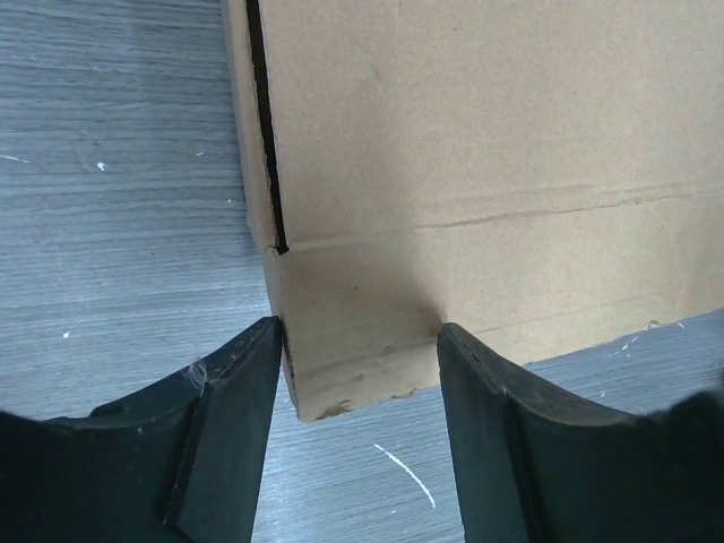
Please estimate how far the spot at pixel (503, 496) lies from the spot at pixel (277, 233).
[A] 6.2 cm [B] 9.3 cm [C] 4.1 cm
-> B
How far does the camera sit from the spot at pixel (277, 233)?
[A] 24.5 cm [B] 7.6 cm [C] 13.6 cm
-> C
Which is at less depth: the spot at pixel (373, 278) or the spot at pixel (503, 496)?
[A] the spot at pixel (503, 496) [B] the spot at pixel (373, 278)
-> A
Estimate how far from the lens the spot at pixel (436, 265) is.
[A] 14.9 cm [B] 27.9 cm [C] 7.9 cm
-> A
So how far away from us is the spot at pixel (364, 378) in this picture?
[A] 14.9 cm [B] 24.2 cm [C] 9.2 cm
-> A
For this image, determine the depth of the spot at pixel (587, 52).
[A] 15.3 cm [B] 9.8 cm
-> A
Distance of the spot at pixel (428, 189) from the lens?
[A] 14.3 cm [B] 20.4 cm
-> A
